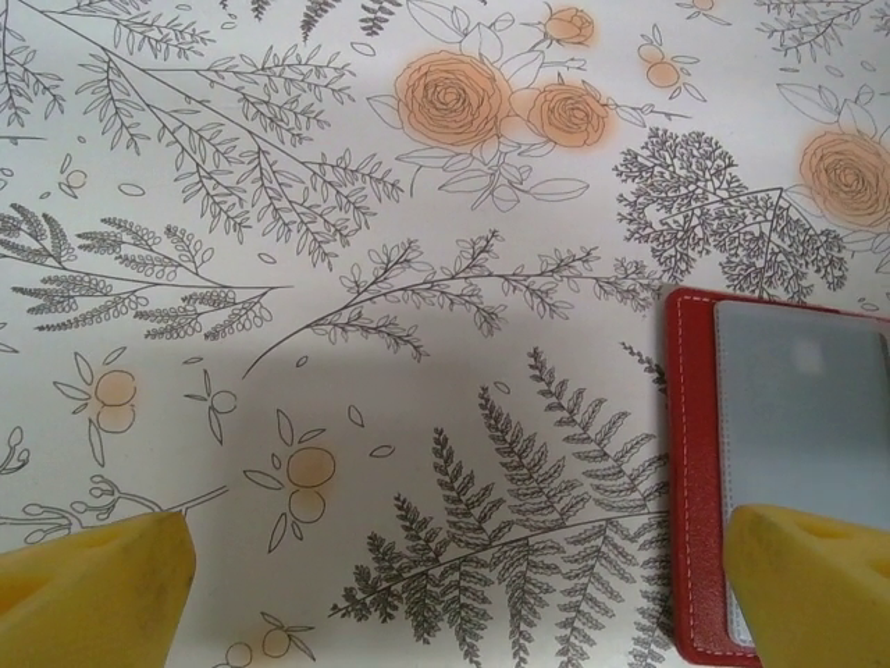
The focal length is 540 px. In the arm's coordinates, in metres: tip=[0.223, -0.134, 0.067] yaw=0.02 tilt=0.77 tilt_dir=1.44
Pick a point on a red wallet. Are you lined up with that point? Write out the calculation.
Red wallet: at (697, 514)
Going straight down, the gripper lands at: (429, 524)
Offset right in the image ≈ 0.073 m
Offset up in the image ≈ 0.002 m
Image right, in the arm's axes = (cos(yaw), sin(yaw)) = (cos(0.02), sin(0.02)) = (1.000, 0.020)
Image up, in the arm's axes = (-sin(yaw), cos(yaw)) = (-0.020, 1.000)
Move = offset right × image right + offset up × image up = 0.073 × (1.000, 0.020) + 0.002 × (-0.020, 1.000) = (0.073, 0.003) m
Target = tip + move = (0.223, -0.134) + (0.073, 0.003) = (0.296, -0.131) m
Distance to move = √(0.073² + 0.003²) = 0.073 m
Lined up (within 0.02 m)? 0.073 ≥ 0.02, so no
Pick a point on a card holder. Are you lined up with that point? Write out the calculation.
Card holder: at (801, 375)
Going straight down, the gripper lands at: (429, 524)
Offset right in the image ≈ 0.114 m
Offset up in the image ≈ 0.041 m
Image right, in the arm's axes = (cos(yaw), sin(yaw)) = (cos(0.02), sin(0.02)) = (1.000, 0.020)
Image up, in the arm's axes = (-sin(yaw), cos(yaw)) = (-0.020, 1.000)
Move = offset right × image right + offset up × image up = 0.114 × (1.000, 0.020) + 0.041 × (-0.020, 1.000) = (0.113, 0.043) m
Target = tip + move = (0.223, -0.134) + (0.113, 0.043) = (0.336, -0.091) m
Distance to move = √(0.113² + 0.043²) = 0.121 m
Lined up (within 0.02 m)? 0.121 ≥ 0.02, so no
